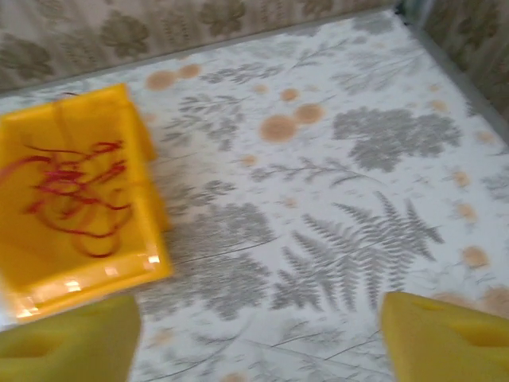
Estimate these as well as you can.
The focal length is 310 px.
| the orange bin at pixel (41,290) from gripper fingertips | 8.5 inches. |
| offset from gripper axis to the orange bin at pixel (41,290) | 6.3 inches to the left; 3.7 inches down. |
